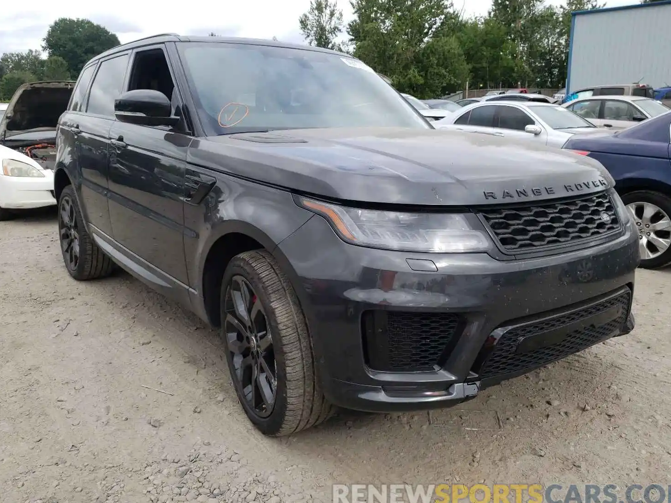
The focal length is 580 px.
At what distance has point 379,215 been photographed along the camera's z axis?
81.4 inches

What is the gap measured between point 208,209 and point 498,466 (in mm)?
1674

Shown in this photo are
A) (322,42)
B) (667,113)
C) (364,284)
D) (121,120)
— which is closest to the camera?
(364,284)

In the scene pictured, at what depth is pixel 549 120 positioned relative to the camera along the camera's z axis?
833 centimetres

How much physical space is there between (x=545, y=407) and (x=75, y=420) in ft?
7.44

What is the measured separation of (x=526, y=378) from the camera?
10.0ft

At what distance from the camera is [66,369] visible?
3.34 m

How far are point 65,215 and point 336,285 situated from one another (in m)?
3.73

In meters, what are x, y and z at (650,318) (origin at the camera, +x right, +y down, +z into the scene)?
(2.12, 0.45, 3.88)

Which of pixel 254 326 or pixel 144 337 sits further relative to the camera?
pixel 144 337

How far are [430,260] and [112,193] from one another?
253 centimetres

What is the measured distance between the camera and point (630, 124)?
1028 cm

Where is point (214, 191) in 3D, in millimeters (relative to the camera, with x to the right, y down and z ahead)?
(-544, -272, 2624)

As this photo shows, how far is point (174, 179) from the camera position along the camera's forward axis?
2.93 m

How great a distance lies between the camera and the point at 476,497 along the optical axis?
2.22 metres

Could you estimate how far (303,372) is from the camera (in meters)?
2.26

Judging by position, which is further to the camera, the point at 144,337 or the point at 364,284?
the point at 144,337

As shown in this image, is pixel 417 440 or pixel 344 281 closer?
pixel 344 281

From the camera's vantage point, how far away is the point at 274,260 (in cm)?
235

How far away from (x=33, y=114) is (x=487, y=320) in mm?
8333

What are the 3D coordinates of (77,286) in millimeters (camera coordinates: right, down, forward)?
(-2130, 287, 4830)

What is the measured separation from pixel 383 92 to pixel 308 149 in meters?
1.51

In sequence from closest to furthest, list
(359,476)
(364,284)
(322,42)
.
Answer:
(364,284)
(359,476)
(322,42)
